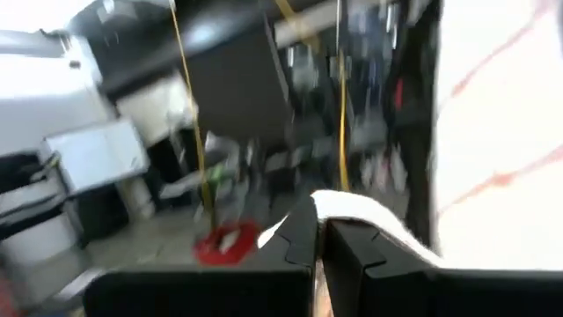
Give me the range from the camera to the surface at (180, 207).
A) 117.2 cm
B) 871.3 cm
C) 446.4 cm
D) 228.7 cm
C) 446.4 cm
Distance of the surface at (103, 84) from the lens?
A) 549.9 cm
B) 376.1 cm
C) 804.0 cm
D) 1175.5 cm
B) 376.1 cm
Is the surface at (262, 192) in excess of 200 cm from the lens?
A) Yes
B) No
A) Yes
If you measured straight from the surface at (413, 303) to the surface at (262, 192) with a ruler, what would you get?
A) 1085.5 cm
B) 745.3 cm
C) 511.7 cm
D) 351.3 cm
D) 351.3 cm
